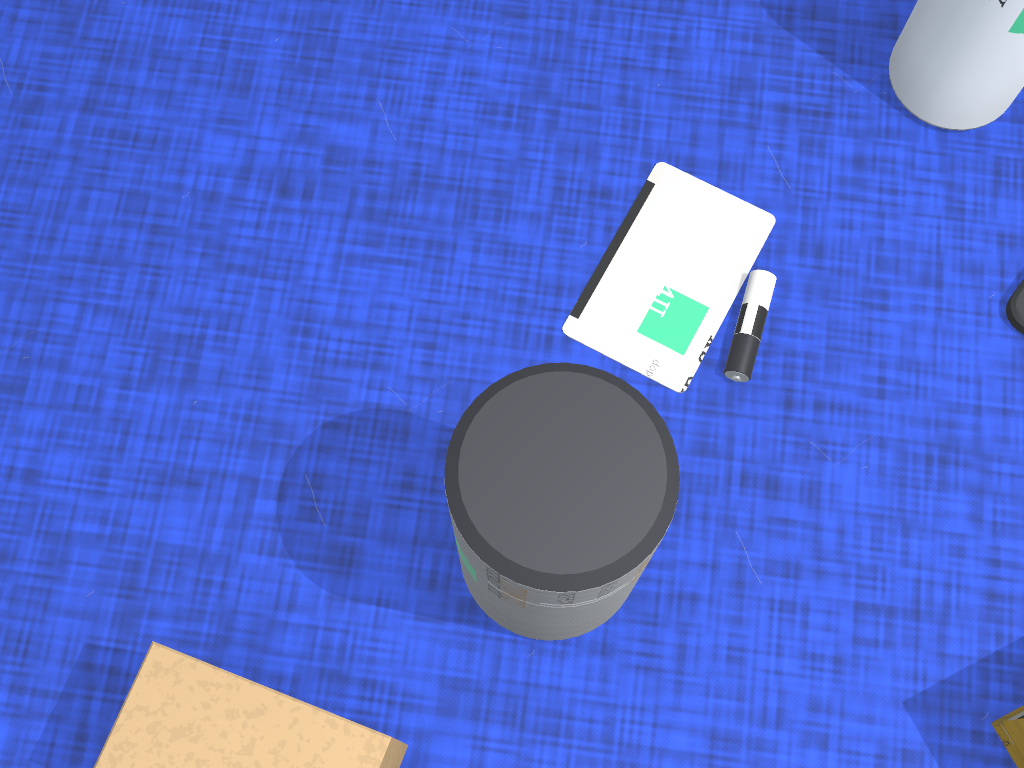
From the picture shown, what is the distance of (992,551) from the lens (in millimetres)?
463

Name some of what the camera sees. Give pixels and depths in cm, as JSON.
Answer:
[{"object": "can", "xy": [558, 496], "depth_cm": 34.4}, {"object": "battery", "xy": [750, 326], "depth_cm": 47.9}]

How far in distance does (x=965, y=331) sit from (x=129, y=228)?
335 millimetres

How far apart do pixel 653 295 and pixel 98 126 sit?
0.785ft

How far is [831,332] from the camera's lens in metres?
0.489

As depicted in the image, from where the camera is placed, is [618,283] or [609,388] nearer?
[609,388]

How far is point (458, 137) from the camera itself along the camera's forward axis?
516mm

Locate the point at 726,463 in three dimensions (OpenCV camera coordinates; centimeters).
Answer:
(8.1, 3.0, 47.3)

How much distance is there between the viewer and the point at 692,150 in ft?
1.687

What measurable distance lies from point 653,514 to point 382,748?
11.2 cm

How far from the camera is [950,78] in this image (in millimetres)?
483

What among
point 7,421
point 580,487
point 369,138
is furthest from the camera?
point 369,138

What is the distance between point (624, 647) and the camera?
17.77 inches

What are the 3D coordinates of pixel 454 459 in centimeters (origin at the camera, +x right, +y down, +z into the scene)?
(-1.6, 2.1, 34.9)

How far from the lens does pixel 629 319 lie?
0.490m

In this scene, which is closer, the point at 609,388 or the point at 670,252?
the point at 609,388

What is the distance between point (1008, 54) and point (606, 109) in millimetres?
156

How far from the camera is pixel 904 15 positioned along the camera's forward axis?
535 mm
